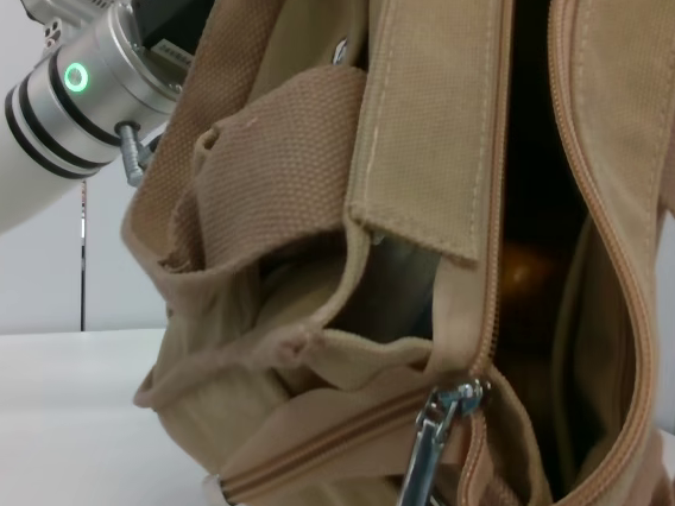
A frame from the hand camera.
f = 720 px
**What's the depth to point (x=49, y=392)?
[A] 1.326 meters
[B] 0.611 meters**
[B] 0.611 meters

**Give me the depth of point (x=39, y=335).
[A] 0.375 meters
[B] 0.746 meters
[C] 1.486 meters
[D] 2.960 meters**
[B] 0.746 meters

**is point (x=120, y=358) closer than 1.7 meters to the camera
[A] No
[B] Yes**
[B] Yes

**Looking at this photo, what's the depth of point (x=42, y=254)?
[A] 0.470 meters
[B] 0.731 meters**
[B] 0.731 meters

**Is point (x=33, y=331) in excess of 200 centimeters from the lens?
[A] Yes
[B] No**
[B] No

